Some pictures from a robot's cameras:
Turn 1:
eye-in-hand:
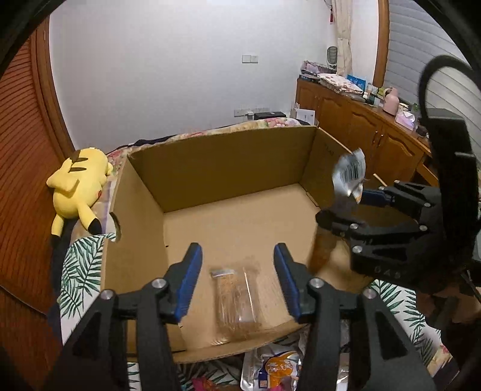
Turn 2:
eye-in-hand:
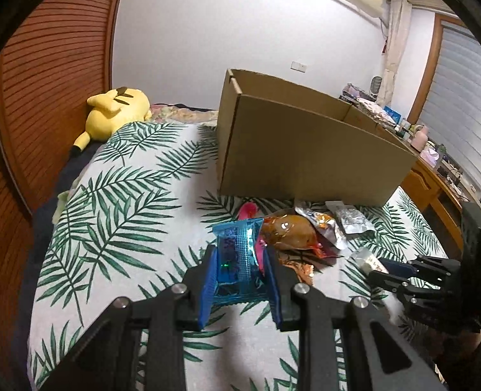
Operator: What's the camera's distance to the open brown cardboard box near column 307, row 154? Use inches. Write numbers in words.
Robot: eight inches
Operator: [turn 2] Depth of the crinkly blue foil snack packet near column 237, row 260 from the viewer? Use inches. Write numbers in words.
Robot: five inches
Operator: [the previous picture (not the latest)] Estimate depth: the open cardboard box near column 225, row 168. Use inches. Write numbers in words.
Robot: eleven inches
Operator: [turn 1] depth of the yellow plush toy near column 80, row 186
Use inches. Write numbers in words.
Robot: twenty-two inches
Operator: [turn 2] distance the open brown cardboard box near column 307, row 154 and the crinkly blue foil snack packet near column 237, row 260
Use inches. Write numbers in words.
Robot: six inches
